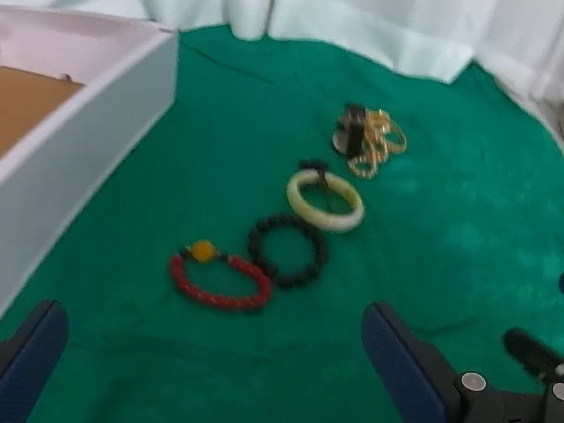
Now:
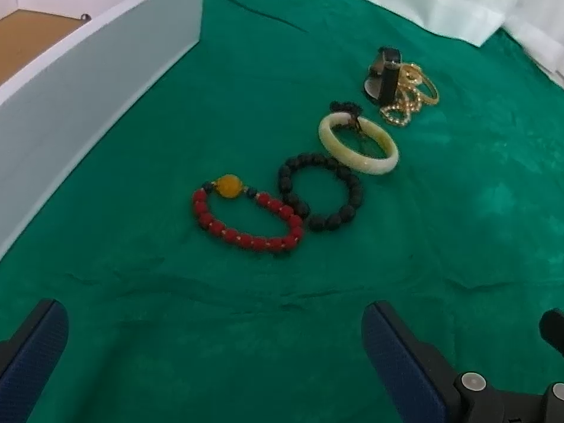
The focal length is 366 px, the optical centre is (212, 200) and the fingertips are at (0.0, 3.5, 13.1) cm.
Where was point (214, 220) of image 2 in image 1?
[190, 283]
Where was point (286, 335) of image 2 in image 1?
[259, 385]
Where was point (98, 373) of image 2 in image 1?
out of view
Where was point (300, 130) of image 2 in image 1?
[270, 190]
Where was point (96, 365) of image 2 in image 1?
[91, 415]
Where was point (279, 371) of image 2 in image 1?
[253, 417]
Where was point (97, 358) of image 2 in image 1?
[92, 409]
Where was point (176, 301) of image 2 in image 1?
[159, 359]
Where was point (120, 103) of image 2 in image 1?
[101, 171]
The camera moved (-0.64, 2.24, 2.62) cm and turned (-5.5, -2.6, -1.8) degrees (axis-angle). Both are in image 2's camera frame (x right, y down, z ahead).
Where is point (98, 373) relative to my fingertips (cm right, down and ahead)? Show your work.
In image 1: out of view, so can't triangulate
Depth by eye ≈ 17.8 cm
Right of the camera ≈ -6.3 cm
Down from the camera ≈ 9.5 cm
Offset = (right, down, depth) - fingertips = (-6.3, 9.5, 17.8) - (0.0, 3.5, 13.1) = (-6.3, 6.0, 4.7) cm
If I closed now, would that point be between the fingertips? no
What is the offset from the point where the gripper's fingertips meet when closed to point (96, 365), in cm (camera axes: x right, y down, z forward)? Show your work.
In image 1: (91, 415)
Lens distortion: too large to triangulate
Depth by eye ≈ 18.0 cm
Right of the camera ≈ -6.4 cm
Down from the camera ≈ 9.1 cm
Offset = (right, down, depth) - fingertips = (-6.4, 9.1, 18.0) - (0.0, 3.5, 13.1) = (-6.4, 5.6, 4.9) cm
If I closed now, would that point be between the fingertips? no
